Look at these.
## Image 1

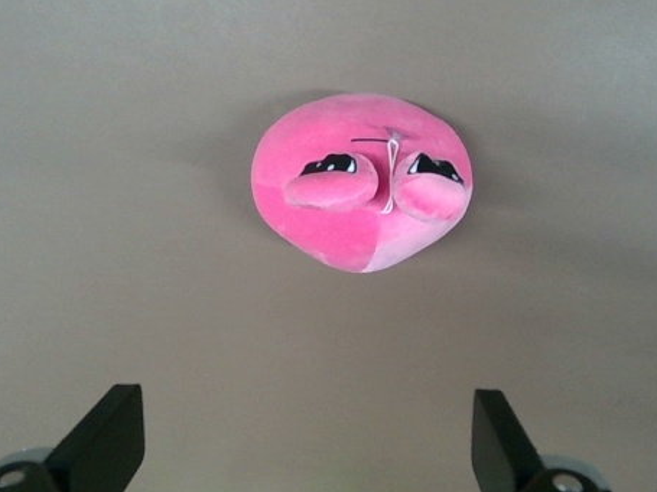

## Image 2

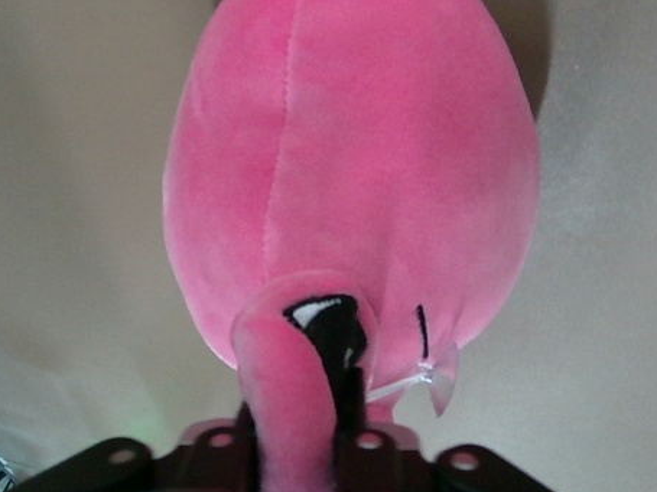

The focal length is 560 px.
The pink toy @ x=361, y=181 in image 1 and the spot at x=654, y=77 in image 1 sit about 32.3 centimeters from each other.
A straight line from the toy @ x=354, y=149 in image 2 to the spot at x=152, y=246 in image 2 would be 29.3 centimeters long.
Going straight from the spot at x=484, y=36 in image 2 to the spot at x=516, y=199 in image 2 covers 5.1 centimeters.
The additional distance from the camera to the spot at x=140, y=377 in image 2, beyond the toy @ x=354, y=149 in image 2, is 43.0 centimeters.
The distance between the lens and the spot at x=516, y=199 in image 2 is 17.5 centimeters.
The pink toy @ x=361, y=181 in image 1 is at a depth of 35.5 centimeters.
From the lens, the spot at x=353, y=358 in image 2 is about 14.2 centimeters away.
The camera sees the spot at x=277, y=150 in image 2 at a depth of 15.1 centimeters.
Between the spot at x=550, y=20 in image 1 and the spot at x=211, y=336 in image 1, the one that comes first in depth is the spot at x=550, y=20 in image 1.
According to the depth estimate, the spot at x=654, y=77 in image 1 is 48.6 centimeters from the camera.
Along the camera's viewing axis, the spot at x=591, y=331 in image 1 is 57.6 centimeters out.
